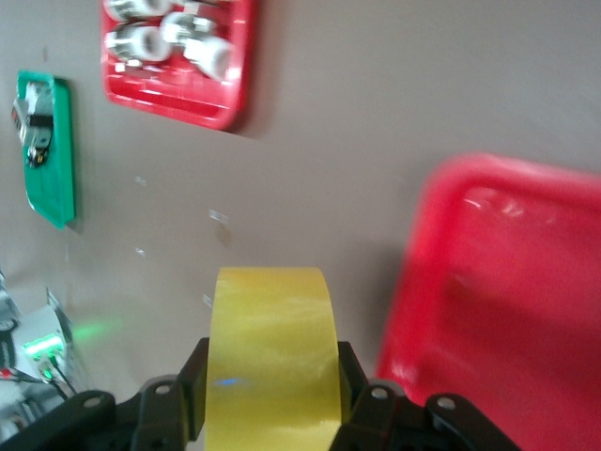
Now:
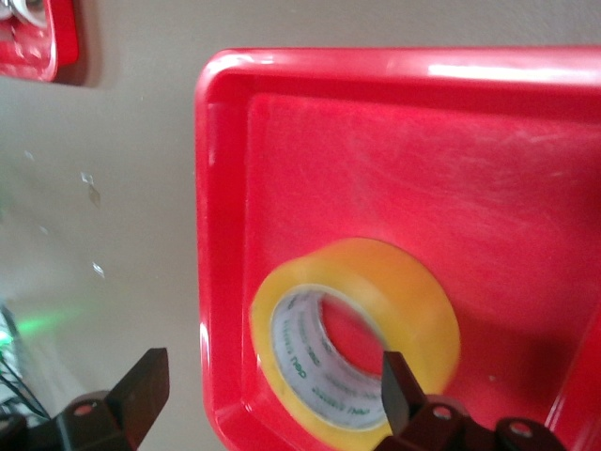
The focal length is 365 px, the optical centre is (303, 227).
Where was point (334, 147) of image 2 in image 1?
[573, 254]
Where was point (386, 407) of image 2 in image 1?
on the gripper
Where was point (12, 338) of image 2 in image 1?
[66, 344]
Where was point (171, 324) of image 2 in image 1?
hidden
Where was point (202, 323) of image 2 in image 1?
hidden
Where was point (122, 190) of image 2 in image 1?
[266, 237]
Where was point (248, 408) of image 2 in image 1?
out of view
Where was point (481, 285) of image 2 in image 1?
out of view
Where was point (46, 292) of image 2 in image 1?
[126, 309]
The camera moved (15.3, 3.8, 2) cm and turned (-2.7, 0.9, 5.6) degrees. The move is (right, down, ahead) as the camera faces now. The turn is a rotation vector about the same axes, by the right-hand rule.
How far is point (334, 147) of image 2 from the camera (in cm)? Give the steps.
Same point in image 1: (573, 254)
Lens distortion: small
Corrected for the turn = (573, 254) rotated by (2.7, -0.9, -5.6) degrees = (565, 211)
Parallax in x = 565 - 334 = 231 px
Pixels from centre = 565 - 303 = 262 px
Depth = (focal length * move right - pixels from centre * move ahead) / parallax = (365 * 15.3 - 262 * 2) / 231 = (5584.5 - 524) / 231 = 5060.5 / 231 = 21.9 cm
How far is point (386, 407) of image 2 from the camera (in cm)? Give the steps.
Same point in image 1: it moves with the camera, so can't triangulate
Depth: about 14.0 cm
